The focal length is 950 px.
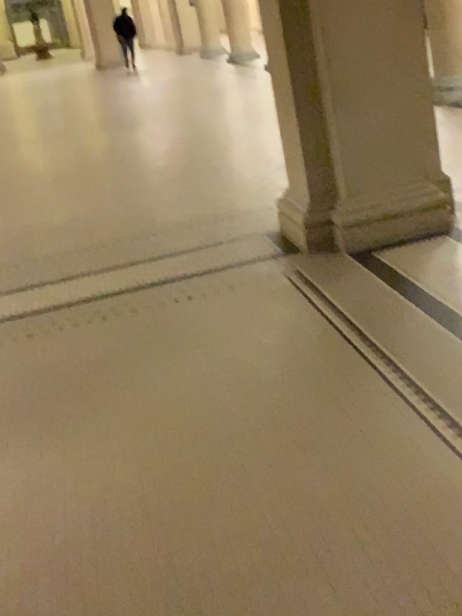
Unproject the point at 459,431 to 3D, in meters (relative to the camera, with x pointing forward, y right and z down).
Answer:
(3.27, 0.79, 0.43)

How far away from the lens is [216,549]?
9.49ft

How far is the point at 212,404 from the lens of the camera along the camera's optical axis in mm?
3910

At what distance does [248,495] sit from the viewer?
316 cm

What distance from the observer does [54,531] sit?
3.18 m

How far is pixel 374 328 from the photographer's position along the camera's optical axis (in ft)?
14.4

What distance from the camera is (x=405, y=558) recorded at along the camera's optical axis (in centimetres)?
266

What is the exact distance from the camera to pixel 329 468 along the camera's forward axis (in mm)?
3221

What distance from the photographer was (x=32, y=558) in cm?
305

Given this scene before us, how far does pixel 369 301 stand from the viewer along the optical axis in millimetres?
4761
